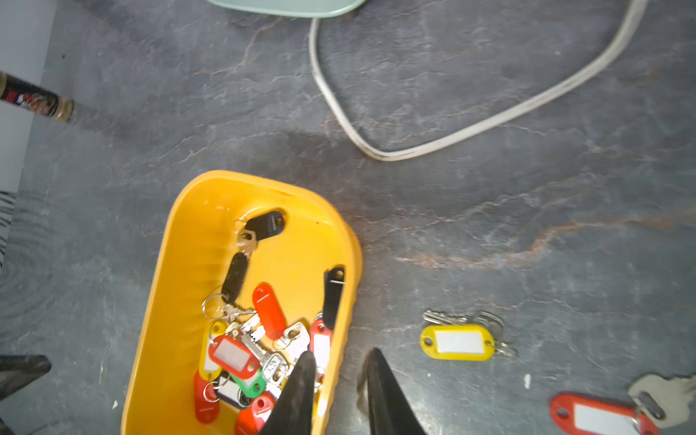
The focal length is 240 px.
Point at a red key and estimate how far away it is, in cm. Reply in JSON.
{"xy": [228, 352], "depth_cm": 22.6}
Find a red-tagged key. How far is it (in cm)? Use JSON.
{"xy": [266, 305], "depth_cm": 22.9}
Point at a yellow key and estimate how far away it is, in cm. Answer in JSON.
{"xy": [448, 342], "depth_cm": 17.7}
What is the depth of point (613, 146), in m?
0.158
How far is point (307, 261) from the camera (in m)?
0.223
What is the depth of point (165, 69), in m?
0.321
